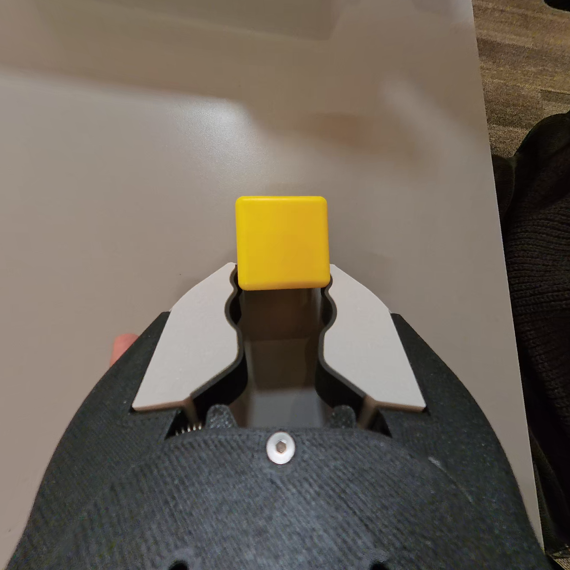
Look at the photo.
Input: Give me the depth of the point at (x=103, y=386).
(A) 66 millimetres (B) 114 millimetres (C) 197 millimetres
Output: (A)
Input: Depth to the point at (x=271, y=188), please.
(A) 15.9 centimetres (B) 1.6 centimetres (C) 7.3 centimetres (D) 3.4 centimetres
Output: (A)
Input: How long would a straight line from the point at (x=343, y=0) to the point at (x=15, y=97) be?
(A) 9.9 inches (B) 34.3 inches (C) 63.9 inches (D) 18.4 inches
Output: (A)
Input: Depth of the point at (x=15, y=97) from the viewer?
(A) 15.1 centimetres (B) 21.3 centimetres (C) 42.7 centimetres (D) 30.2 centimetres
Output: (A)
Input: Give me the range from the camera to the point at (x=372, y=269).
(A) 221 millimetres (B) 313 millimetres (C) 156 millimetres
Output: (C)
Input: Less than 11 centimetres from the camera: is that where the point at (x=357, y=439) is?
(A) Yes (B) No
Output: (A)
